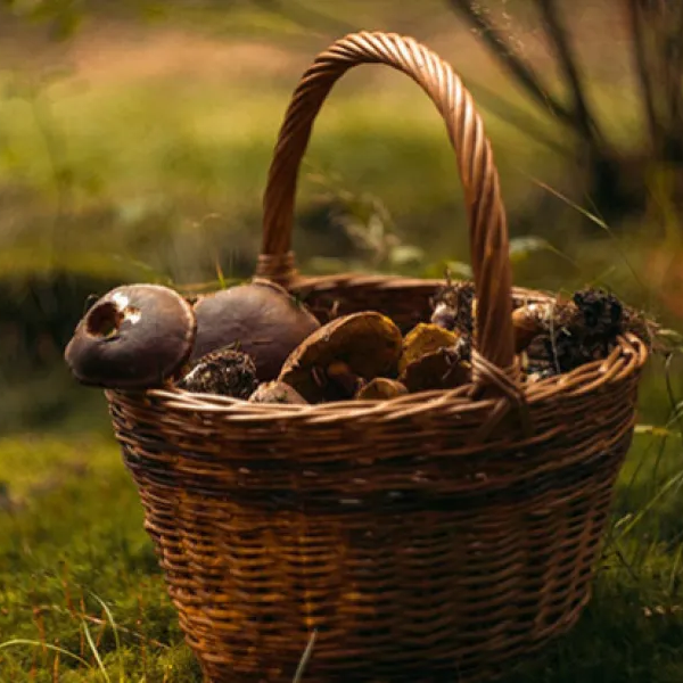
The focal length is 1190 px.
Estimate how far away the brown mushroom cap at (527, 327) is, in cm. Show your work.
Opposite edges: (524, 305), (524, 350)
Physical size ≈ 8.4 cm
Size in the image = 350 - 305 = 45 px
Depth = focal length · physical size / size in the image = 1190 · 8.4 / 45 = 222.1 cm
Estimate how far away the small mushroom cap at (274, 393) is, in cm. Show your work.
Opposite edges: (248, 398), (307, 401)
Physical size ≈ 9.8 cm
Size in the image = √((307 - 248)² + (401 - 398)²) = 59 px
Depth = focal length · physical size / size in the image = 1190 · 9.8 / 59 = 197.7 cm
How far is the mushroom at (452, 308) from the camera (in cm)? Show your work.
Opposite edges: (464, 281), (464, 337)
Physical size ≈ 11.0 cm
Size in the image = 337 - 281 = 56 px
Depth = focal length · physical size / size in the image = 1190 · 11.0 / 56 = 233.8 cm
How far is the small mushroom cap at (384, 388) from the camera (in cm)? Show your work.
Opposite edges: (357, 392), (407, 391)
Physical size ≈ 8.3 cm
Size in the image = √((407 - 357)² + (392 - 391)²) = 50 px
Depth = focal length · physical size / size in the image = 1190 · 8.3 / 50 = 197.5 cm
